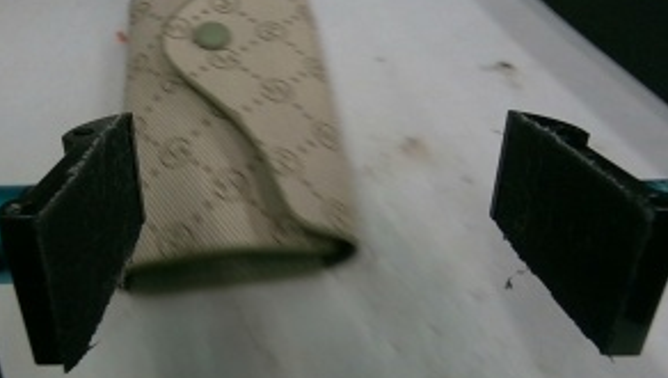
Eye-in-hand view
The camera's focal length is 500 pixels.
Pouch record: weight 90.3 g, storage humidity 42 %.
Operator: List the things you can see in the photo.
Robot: Beige patterned pouch, black gripper fingers, white surface
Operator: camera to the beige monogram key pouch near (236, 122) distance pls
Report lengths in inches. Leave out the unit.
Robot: 4.9
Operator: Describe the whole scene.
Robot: A beige pouch with a repeating monogram pattern and a snap-fastened flap lies on a scuffed white surface. Two black gripper fingers reach in from the left and right sides, open and not holding anything. A dark area shows in the upper right corner.
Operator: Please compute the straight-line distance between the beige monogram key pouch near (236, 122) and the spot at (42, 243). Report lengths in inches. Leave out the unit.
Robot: 2.6
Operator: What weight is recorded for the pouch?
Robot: 90.3 g
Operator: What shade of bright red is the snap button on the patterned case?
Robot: It's not red; it's dull green.
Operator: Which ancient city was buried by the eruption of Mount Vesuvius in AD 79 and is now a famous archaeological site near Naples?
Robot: Pompeii was buried by the eruption of Mount Vesuvius in AD 79.
